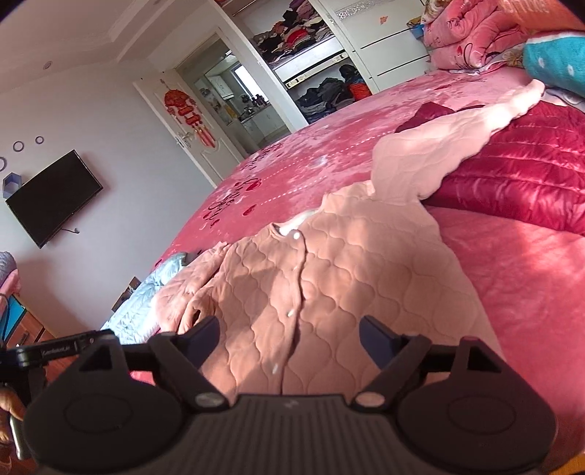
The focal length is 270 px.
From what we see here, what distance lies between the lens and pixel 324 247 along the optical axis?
40.8 cm

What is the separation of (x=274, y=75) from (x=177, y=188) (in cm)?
131.2

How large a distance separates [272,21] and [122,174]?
78.39 inches

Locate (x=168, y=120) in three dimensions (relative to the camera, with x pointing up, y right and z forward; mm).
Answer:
(1327, -1211, 2243)

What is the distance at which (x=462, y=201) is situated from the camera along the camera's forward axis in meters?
0.30

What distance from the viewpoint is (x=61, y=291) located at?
1.17 meters

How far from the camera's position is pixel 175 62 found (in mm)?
2334

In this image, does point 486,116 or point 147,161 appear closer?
point 486,116

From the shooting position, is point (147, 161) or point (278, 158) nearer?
point (278, 158)

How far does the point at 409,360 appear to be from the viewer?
2.85 inches

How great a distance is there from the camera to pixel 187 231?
1072mm

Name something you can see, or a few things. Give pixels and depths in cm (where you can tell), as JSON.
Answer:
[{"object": "dark red jacket", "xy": [519, 175], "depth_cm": 22.0}, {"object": "light blue quilted jacket", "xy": [154, 289]}, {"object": "quilted peach-pink jacket", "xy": [329, 263], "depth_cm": 37.1}, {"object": "red bed", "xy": [530, 292]}]

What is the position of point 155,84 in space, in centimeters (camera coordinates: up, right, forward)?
(175.5, -140.7, 214.5)

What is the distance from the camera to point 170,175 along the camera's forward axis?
219.8 centimetres

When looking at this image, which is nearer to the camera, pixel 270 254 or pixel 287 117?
pixel 270 254

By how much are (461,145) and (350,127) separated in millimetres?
662

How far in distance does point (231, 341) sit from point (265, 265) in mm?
150

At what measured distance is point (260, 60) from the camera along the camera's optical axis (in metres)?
1.90
